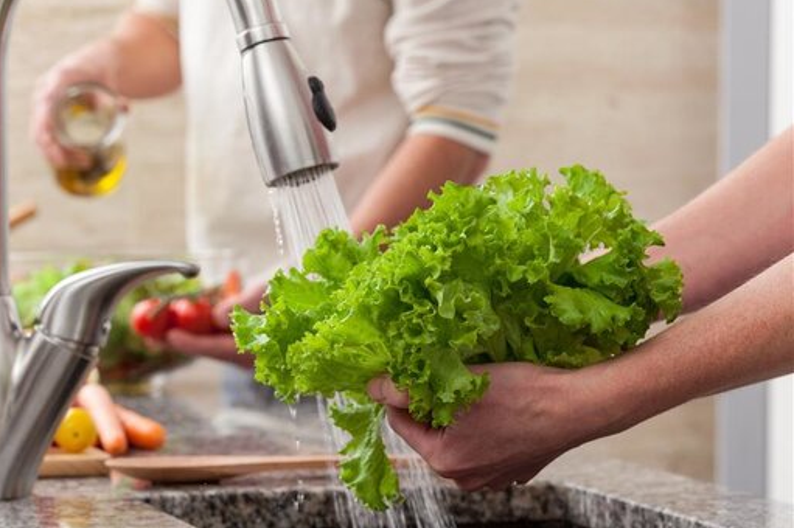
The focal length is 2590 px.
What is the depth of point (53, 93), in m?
3.923
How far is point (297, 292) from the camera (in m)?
2.231
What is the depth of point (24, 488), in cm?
259.6
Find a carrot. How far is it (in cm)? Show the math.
Pixel: (103, 418)
Endpoints: (87, 384), (120, 454)
Span in pixels = √((120 − 87)² + (454 − 384)²) = 77 px
Physical span ≈ 9.0 cm
Depth = focal length × physical span / span in pixels = 2590 × 9.0 / 77 = 302.7 cm
